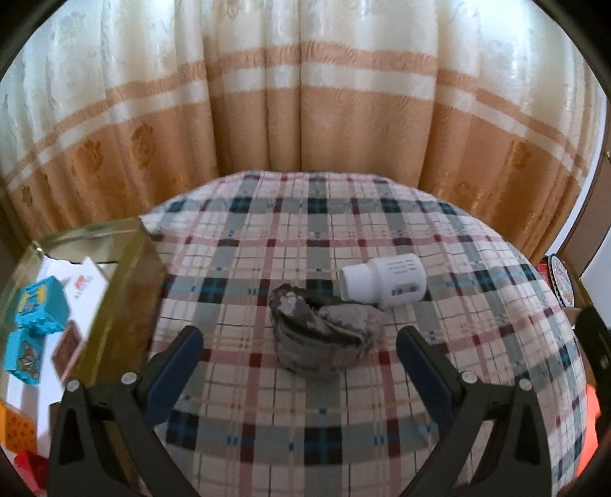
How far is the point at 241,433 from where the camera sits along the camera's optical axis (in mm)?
103

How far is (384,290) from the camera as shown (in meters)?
0.139

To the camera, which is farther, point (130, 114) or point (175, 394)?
point (130, 114)

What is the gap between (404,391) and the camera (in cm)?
11.8

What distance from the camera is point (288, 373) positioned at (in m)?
0.131

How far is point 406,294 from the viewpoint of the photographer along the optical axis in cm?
13.8

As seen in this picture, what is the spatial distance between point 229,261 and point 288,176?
0.468ft

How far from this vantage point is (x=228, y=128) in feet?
0.995

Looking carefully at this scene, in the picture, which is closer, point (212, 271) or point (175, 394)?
point (175, 394)

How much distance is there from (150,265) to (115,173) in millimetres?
429

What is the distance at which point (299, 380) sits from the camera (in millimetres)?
127

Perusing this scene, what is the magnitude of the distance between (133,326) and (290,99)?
0.310m

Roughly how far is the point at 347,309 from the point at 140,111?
0.416 meters

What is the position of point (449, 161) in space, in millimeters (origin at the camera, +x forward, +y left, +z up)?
(305, -251, 167)

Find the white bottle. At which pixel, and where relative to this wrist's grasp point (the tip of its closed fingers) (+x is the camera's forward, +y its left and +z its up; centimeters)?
(386, 281), offset (0.9, -5.5, 2.2)

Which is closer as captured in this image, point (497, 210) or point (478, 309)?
point (478, 309)

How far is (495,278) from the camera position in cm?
16.9

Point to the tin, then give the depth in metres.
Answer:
(126, 275), 0.116 metres

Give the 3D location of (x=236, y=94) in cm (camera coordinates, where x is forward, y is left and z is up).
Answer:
(26.1, 8.9, 23.8)
